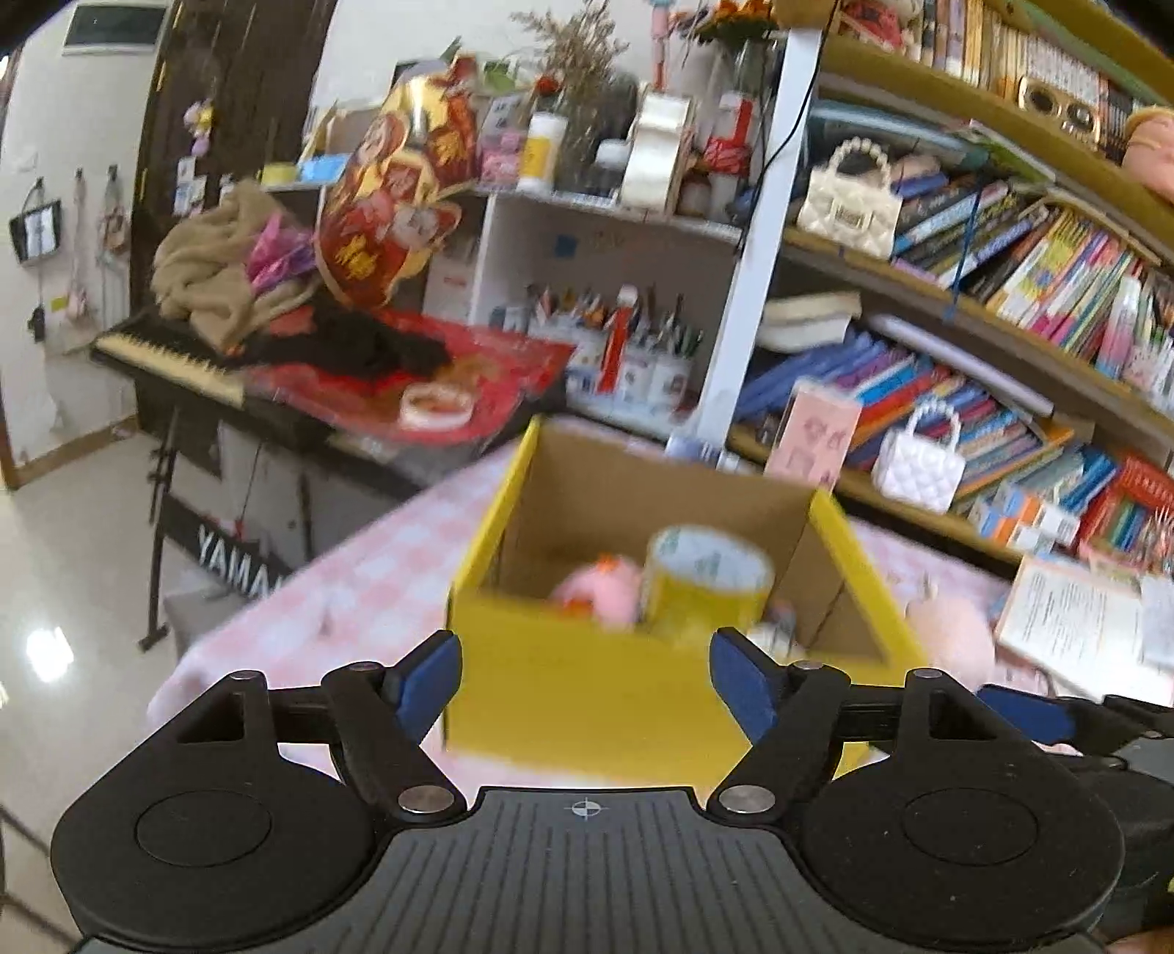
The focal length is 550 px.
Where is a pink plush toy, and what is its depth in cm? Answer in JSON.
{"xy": [601, 591], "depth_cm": 35.7}
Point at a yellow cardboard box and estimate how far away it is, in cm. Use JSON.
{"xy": [556, 690], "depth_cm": 24.3}
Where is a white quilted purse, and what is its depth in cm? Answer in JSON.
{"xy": [915, 468], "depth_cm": 63.2}
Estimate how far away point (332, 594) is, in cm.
36.2
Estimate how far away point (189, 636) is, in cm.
100.1
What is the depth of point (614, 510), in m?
0.432
